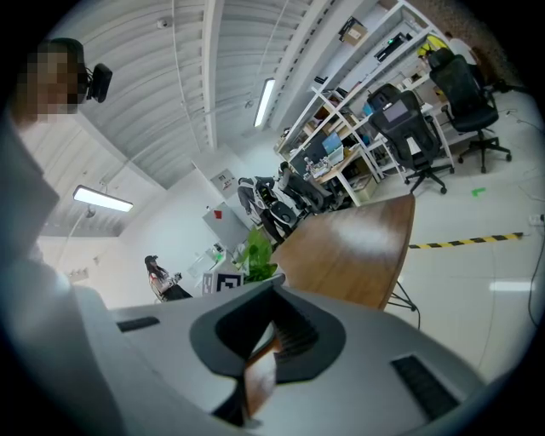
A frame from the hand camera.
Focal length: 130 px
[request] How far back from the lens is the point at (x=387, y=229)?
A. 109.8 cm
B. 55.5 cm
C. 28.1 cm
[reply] C.
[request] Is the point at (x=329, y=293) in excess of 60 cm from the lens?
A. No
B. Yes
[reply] A.
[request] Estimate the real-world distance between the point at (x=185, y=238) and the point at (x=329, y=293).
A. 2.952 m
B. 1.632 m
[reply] A.
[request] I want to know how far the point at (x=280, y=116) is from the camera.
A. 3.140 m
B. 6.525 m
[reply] A.
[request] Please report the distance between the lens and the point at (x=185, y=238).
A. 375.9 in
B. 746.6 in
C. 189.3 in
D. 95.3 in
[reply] D.
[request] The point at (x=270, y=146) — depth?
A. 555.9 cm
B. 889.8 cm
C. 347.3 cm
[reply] C.
